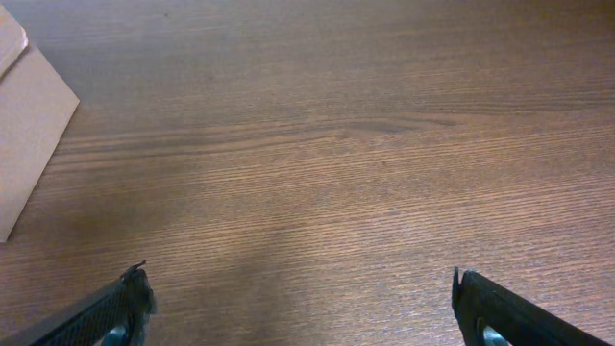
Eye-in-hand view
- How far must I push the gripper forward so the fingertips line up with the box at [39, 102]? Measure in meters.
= 0.161
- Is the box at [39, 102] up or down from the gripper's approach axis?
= up
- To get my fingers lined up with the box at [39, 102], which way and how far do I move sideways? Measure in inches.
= 7.9 left
